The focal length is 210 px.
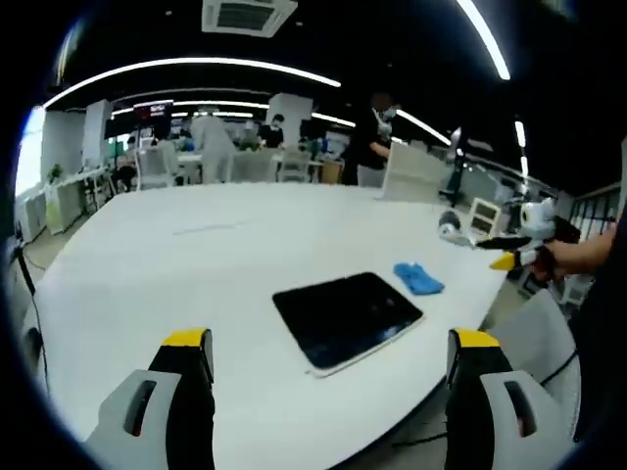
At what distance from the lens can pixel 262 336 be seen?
25.0 cm

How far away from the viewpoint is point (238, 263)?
39.7 cm

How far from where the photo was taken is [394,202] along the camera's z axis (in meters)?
1.265

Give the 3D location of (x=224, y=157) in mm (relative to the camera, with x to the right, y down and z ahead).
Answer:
(-1169, -959, 2094)

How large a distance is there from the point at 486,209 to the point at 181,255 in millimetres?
1419

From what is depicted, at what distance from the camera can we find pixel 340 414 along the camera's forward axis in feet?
0.539

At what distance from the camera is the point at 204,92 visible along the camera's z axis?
13.391ft

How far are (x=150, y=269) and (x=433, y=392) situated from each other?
1.721ft

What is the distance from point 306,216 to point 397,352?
1.815 ft

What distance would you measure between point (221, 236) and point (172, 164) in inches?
68.87

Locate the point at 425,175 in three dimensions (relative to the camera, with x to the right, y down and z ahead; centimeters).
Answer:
(72.3, -45.6, 132.0)

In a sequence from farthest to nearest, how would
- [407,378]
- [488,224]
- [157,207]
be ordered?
[488,224]
[157,207]
[407,378]

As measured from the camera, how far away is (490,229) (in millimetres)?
943

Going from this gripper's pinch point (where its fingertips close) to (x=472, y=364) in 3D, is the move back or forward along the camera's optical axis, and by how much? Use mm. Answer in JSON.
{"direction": "back", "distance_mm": 59}

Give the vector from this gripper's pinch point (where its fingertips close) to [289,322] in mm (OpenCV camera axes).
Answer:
(-49, 70, 156)

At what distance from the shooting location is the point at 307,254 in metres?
0.483

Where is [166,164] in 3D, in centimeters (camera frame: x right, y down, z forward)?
(-151.9, -72.0, 145.9)

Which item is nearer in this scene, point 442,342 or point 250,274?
point 442,342

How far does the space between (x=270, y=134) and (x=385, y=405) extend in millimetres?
4630

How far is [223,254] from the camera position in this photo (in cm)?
41.7

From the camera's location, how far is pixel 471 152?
12.622ft

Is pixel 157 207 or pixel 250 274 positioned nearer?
pixel 250 274

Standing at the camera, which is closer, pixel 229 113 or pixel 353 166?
pixel 353 166

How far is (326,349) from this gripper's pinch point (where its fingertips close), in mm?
155

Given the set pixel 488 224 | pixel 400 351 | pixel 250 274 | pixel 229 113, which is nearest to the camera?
pixel 400 351

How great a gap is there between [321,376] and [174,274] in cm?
31.7

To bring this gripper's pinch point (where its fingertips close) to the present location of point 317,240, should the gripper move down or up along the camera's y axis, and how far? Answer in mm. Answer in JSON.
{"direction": "up", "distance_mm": 47}
